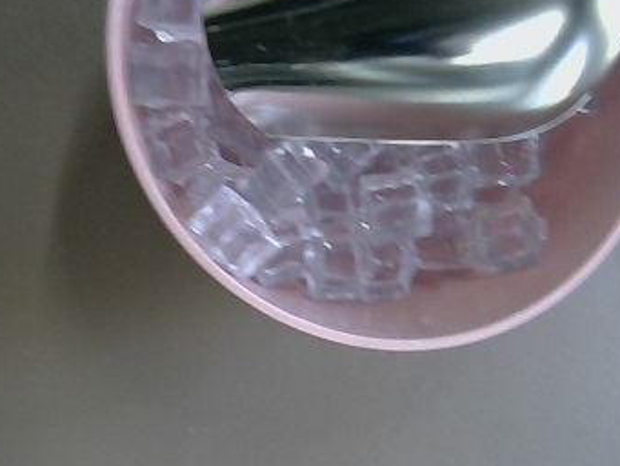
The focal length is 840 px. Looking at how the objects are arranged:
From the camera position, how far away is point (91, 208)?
34.3cm

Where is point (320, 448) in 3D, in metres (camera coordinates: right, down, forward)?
(0.005, 0.094, 0.363)

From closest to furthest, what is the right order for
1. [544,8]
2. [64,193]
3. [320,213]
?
[544,8], [320,213], [64,193]

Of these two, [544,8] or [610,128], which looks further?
[610,128]

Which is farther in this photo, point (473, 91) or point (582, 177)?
point (582, 177)

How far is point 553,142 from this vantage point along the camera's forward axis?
35.2 centimetres

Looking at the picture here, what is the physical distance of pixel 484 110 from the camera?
11.67 inches

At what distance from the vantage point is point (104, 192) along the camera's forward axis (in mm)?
345

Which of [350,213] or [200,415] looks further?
[200,415]

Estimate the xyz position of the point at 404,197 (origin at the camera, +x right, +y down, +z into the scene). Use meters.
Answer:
(0.036, -0.013, 0.323)

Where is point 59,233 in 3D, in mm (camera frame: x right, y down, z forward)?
(-102, 0, 339)

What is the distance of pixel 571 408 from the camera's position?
0.398m

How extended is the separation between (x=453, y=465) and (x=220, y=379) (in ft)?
0.376

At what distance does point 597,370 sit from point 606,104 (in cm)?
13.7

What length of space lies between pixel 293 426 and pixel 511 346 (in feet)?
0.360

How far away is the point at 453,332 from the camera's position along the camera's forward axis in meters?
0.289

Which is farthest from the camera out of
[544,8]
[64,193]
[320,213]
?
[64,193]

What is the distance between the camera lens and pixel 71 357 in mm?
336

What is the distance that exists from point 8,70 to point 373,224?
16.0 cm

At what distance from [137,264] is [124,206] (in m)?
0.025

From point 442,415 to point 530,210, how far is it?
0.108 metres

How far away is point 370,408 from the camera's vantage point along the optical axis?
1.215 feet

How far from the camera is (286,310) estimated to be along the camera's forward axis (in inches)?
10.90
